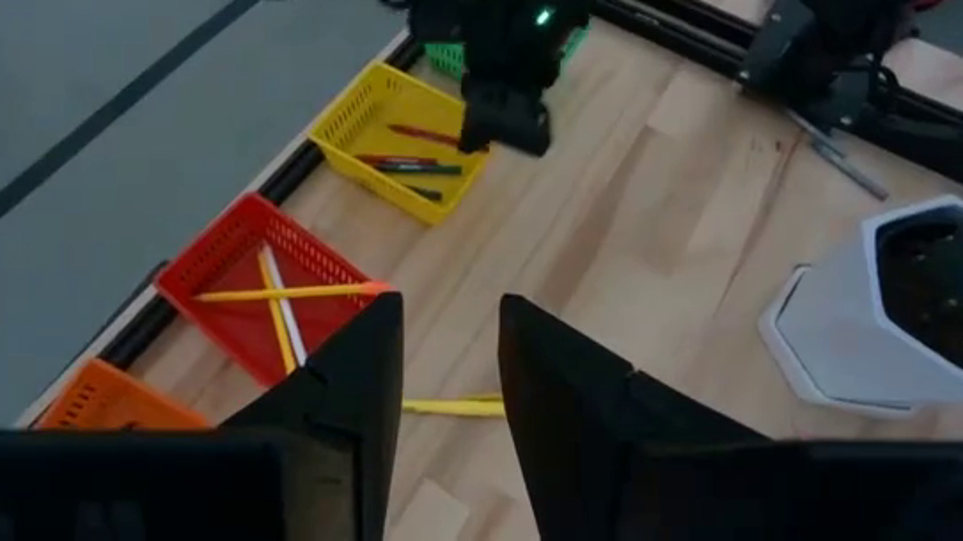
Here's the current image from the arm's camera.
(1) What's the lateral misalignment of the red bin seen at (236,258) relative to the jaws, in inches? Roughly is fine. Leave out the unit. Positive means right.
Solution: -7
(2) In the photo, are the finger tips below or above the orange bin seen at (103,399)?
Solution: Above.
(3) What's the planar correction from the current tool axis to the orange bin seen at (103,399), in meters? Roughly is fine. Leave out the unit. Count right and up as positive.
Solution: [-0.25, -0.22]
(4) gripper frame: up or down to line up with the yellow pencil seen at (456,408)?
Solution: down
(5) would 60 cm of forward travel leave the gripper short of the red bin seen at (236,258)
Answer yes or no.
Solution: No.
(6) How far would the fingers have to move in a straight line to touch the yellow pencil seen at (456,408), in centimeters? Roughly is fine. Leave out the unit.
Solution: 37
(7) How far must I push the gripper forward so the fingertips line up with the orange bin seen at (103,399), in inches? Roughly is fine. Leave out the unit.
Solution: 11
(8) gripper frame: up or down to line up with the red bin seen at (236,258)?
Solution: down
